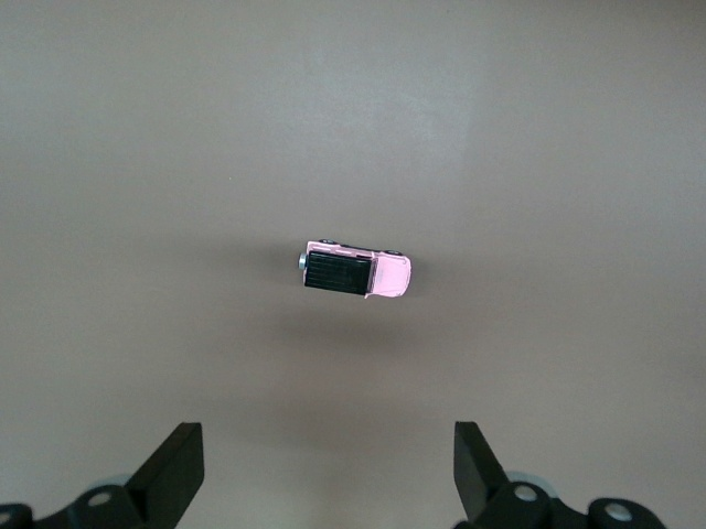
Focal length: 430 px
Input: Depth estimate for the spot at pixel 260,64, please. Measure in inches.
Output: 18.8 inches
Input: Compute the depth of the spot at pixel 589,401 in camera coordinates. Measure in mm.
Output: 567 millimetres
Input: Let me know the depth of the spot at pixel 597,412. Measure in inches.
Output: 22.4 inches
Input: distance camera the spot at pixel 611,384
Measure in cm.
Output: 56.1 centimetres
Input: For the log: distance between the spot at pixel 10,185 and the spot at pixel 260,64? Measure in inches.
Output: 13.1 inches
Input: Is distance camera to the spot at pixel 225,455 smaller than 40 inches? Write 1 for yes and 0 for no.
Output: 1
